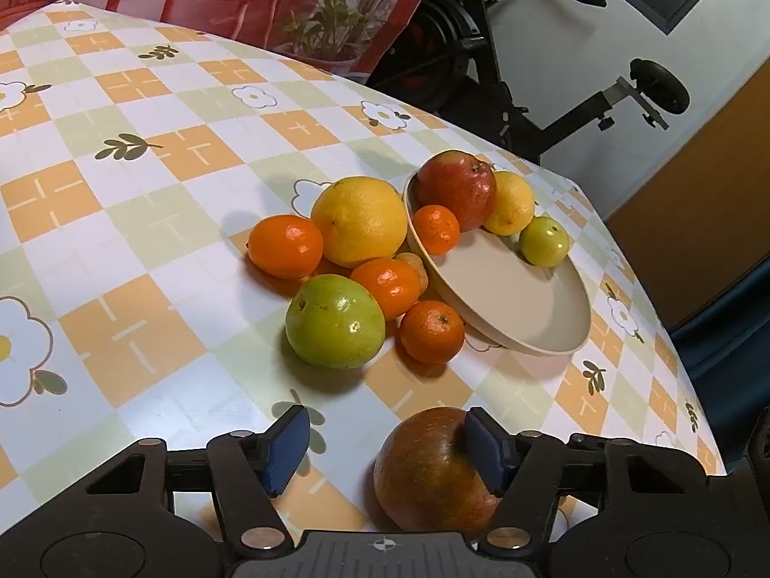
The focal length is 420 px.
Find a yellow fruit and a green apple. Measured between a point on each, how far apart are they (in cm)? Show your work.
Yellow fruit: at (358, 215), depth ≈ 22.4 cm
Green apple: at (333, 320), depth ≈ 18.3 cm
Difference in the image plane ≈ 5.8 cm
Depth difference = 22.4 - 18.3 = 4.1 cm
Total distance = sqrt(difference in the image plane^2 + depth difference^2) = sqrt(5.8^2 + 4.1^2) = 7.1 cm
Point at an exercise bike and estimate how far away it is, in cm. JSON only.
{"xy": [448, 33], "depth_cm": 110.3}
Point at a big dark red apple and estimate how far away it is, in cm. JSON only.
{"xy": [454, 180], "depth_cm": 29.3}
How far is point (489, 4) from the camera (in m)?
1.021
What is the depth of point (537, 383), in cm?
28.9
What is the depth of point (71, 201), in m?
0.183
